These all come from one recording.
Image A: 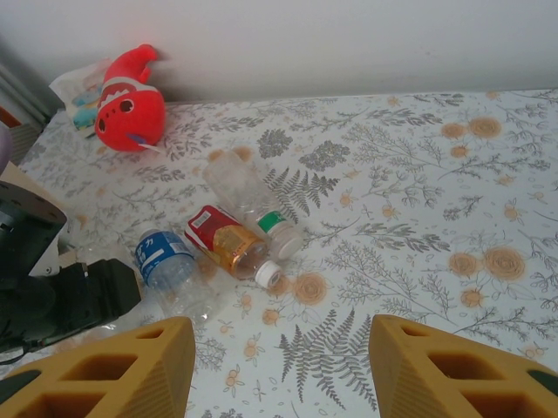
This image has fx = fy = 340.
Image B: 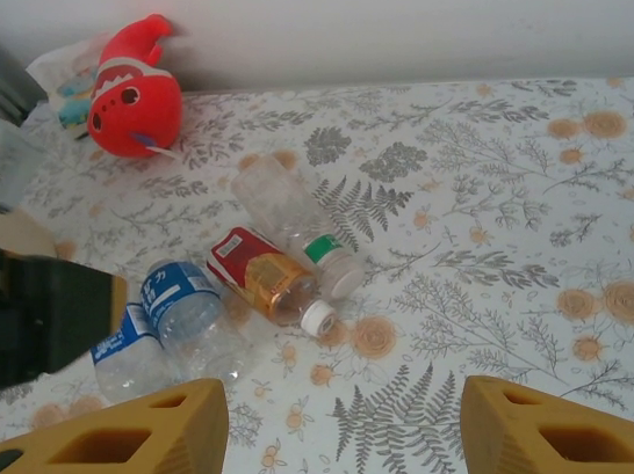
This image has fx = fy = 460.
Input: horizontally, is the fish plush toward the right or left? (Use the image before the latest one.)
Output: left
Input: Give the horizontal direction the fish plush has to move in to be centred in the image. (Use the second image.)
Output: right
